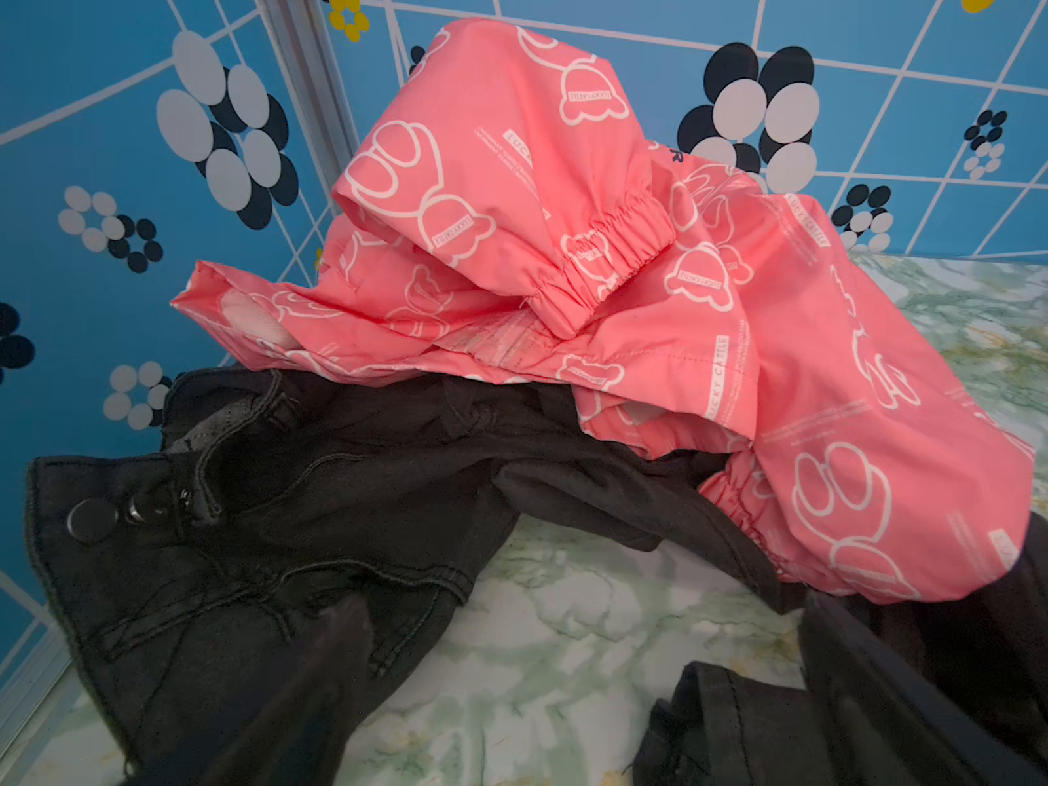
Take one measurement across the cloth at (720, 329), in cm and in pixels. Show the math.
Real size ≈ 30.4 cm
Edge pixels: (340, 179), (1033, 453)
Size in pixels = √((1033 - 340)² + (453 - 179)²) = 745 px
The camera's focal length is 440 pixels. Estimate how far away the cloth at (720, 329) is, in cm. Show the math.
Depth = focal length · real size / size in pixels = 440 · 30.4 / 745 = 18.0 cm
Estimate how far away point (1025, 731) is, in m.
0.17
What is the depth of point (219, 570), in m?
0.20
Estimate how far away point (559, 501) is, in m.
0.24
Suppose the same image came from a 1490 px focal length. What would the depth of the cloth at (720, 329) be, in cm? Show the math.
Depth = focal length · real size / size in pixels = 1490 · 30.4 / 745 = 60.8 cm
